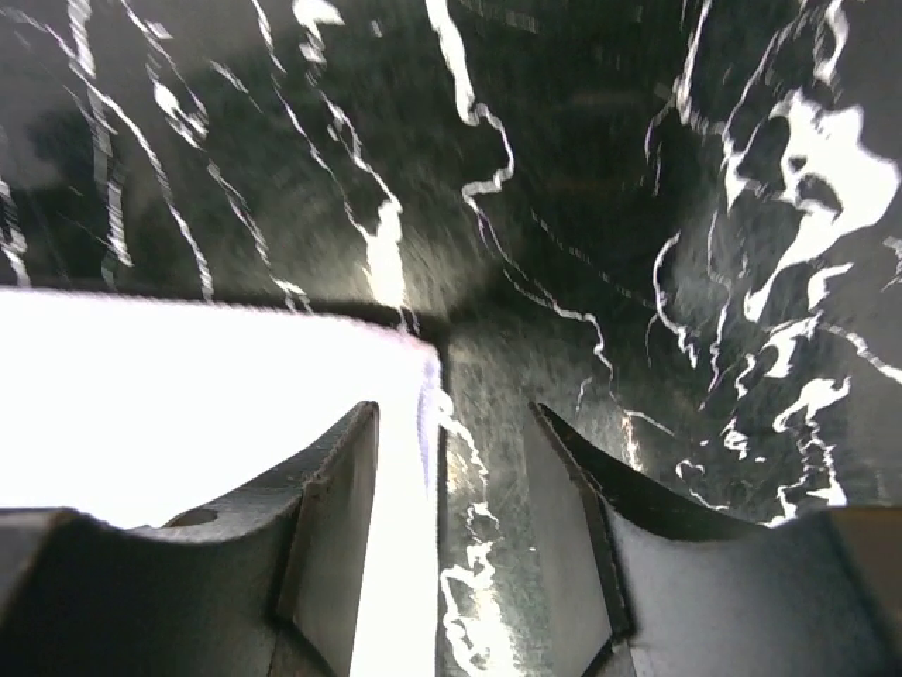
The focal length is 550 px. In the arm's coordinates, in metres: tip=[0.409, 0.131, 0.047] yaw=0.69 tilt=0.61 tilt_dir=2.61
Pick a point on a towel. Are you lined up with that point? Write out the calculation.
Towel: at (143, 405)
Going straight down, the gripper lands at: (476, 371)
Gap right in the image ≈ -0.133 m
Gap up in the image ≈ -0.023 m
Image right, in the arm's axes = (cos(yaw), sin(yaw)) = (cos(0.69), sin(0.69)) = (0.771, 0.637)
Image up, in the arm's axes = (-sin(yaw), cos(yaw)) = (-0.637, 0.771)
Move = gap right · image right + gap up · image up = -0.133 · (0.771, 0.637) + (-0.023) · (-0.637, 0.771) = (-0.088, -0.102) m
New position = tip + move = (0.409, 0.131) + (-0.088, -0.102) = (0.321, 0.029) m
Length of the move = √((-0.088)² + (-0.102)²) = 0.135 m
Lined up (within 0.02 m)? 0.135 ≥ 0.02, so no
